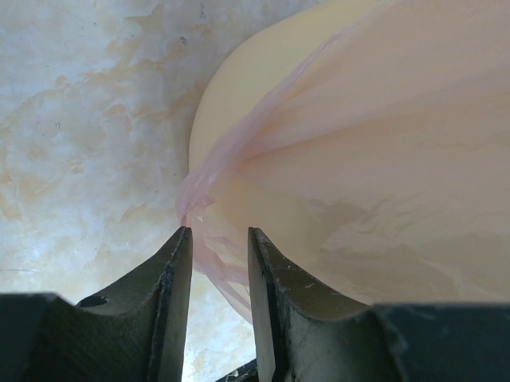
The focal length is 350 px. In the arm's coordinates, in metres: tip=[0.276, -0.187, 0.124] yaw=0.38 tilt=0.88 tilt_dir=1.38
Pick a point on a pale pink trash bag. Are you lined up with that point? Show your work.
Pale pink trash bag: pixel (398, 134)
Where the gripper would land if lowered vertically: (133, 198)
Error right in the picture ≈ 0.052 m
Error up in the picture ≈ 0.044 m
Picture right, in the arm's axes = (cos(yaw), sin(yaw)) = (cos(0.38), sin(0.38)) = (0.929, 0.371)
Picture up, in the arm's axes = (-sin(yaw), cos(yaw)) = (-0.371, 0.929)
Move = error right × picture right + error up × picture up = 0.052 × (0.929, 0.371) + 0.044 × (-0.371, 0.929) = (0.032, 0.060) m
New position = tip + move = (0.276, -0.187) + (0.032, 0.060) = (0.308, -0.127) m
Distance to move = √(0.032² + 0.060²) = 0.068 m
Lined up (within 0.02 m)? 0.068 ≥ 0.02, so no
